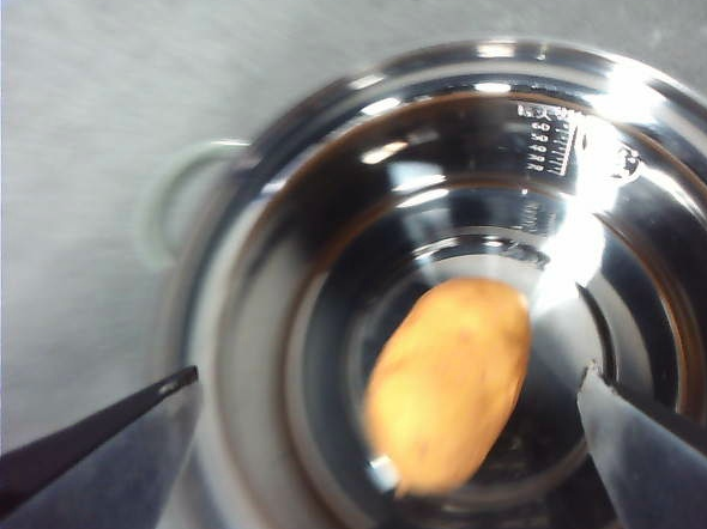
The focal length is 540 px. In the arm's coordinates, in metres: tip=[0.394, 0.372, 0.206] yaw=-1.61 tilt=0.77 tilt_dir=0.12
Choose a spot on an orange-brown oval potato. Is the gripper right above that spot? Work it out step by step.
Orange-brown oval potato: at (449, 377)
Going straight down, the gripper lands at: (421, 423)
Error right in the picture ≈ 0.011 m
Error up in the picture ≈ 0.016 m
Picture right, in the arm's axes = (cos(yaw), sin(yaw)) = (cos(-1.61), sin(-1.61)) = (-0.039, -0.999)
Picture up, in the arm's axes = (-sin(yaw), cos(yaw)) = (0.999, -0.039)
Move = error right × picture right + error up × picture up = 0.011 × (-0.039, -0.999) + 0.016 × (0.999, -0.039) = (0.016, -0.012) m
Goal = tip + move = (0.394, 0.372) + (0.016, -0.012) = (0.410, 0.360) m
Length of the move = √(0.016² + (-0.012)²) = 0.02000 m
Lined up (within 0.02 m)? 0.02000 ≥ 0.02, so no
